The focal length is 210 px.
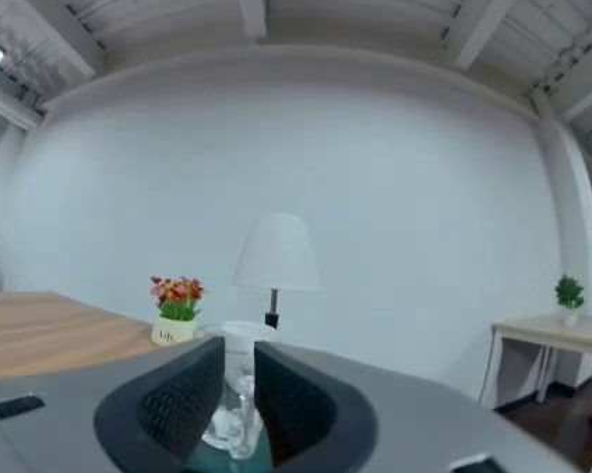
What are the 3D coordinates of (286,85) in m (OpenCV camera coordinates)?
(-0.014, -1.027, 1.283)

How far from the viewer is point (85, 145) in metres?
1.165

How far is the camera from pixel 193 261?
1.096m

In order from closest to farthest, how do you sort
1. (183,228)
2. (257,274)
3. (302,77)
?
(257,274), (183,228), (302,77)

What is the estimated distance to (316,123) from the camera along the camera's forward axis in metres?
1.244

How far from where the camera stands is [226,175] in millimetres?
1174

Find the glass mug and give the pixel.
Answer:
(239, 409)

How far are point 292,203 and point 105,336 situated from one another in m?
1.030

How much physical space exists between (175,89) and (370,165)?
1.509 meters

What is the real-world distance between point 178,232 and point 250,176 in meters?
0.549

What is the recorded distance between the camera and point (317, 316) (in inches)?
42.81

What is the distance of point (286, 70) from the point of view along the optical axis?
130.4cm

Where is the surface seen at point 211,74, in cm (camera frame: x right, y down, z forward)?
(-56.8, -124.6, 127.9)

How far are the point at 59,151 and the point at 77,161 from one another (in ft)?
1.443

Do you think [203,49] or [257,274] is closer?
[257,274]

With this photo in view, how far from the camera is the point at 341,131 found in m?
1.243

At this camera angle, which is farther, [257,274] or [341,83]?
[341,83]

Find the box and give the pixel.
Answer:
(235, 462)

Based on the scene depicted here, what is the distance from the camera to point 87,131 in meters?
1.185
